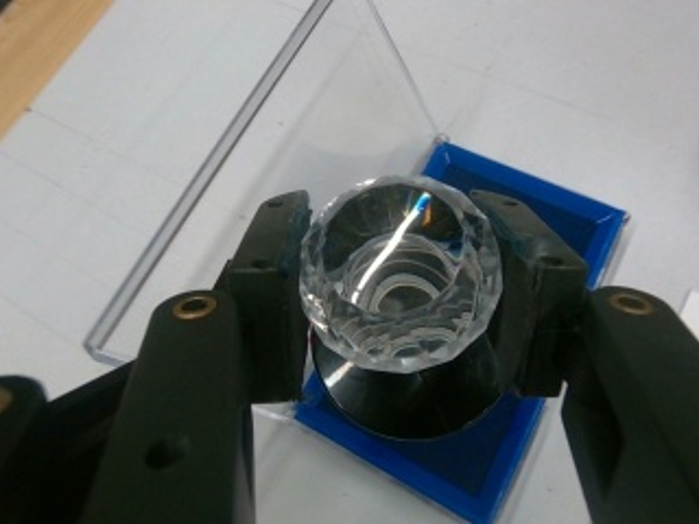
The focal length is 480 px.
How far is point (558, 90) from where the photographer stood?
22.5 centimetres

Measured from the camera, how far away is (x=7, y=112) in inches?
11.81

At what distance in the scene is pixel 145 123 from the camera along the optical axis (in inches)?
10.18

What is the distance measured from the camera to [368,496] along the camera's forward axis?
184 mm

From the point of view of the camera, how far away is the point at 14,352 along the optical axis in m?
0.23

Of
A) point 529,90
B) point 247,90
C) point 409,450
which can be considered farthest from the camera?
point 247,90

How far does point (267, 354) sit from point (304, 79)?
201 mm

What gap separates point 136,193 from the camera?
0.25m

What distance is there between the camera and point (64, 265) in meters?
0.24

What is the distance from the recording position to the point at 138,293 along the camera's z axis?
228 millimetres

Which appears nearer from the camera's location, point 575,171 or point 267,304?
point 267,304

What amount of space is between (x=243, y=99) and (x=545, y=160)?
0.512ft

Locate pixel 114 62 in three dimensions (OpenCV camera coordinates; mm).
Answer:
(-135, -115, 275)

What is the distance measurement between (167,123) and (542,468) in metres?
0.24

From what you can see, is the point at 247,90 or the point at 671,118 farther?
the point at 247,90

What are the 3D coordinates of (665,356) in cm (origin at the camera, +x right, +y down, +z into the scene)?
(4.4, 1.3, 6.4)

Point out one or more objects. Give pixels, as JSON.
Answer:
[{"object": "faceted clear stamp", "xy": [400, 282]}]

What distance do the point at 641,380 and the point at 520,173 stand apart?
15.3cm
